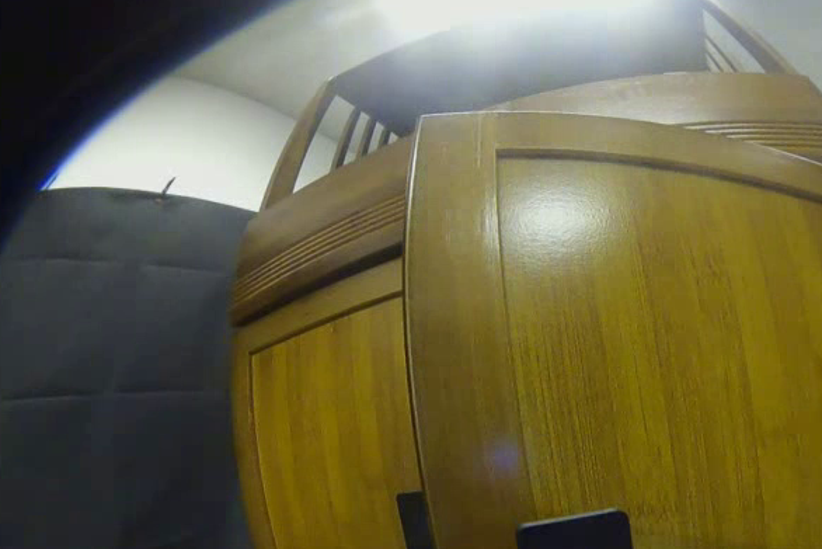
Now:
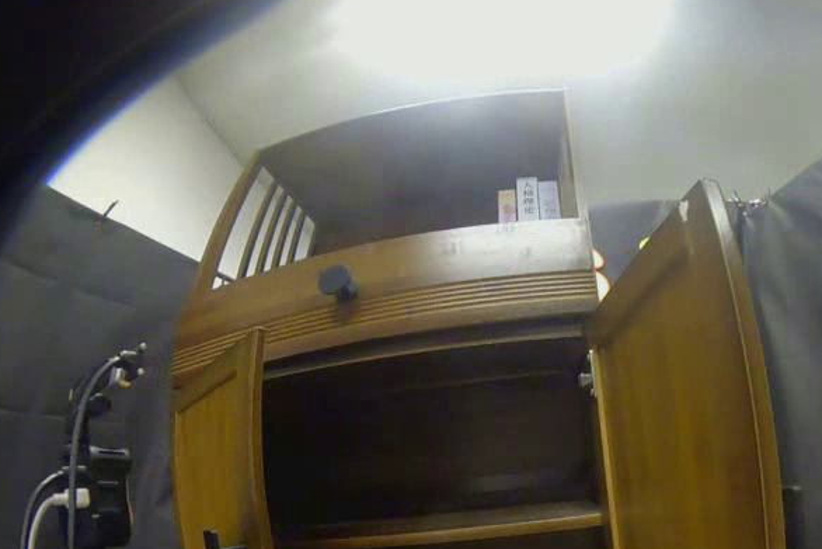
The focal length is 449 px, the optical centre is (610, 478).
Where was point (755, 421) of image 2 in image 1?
moved
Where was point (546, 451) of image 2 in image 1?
hidden
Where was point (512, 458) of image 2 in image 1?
hidden
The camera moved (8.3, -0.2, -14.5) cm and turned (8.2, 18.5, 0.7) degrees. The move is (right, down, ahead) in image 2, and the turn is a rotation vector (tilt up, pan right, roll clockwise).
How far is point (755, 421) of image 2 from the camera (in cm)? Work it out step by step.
In image 1: it moved, so can't triangulate
Depth by eye ≈ 19.3 cm
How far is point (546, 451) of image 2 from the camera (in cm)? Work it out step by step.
In image 1: hidden, so can't triangulate
Depth by eye ≈ 74.6 cm
